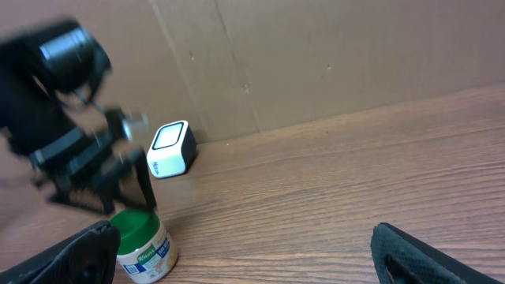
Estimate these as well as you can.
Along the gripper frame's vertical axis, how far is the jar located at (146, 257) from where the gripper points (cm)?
18 cm down.

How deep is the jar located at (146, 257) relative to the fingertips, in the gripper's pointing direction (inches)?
6 in.

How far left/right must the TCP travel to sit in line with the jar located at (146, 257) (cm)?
13 cm to the left.

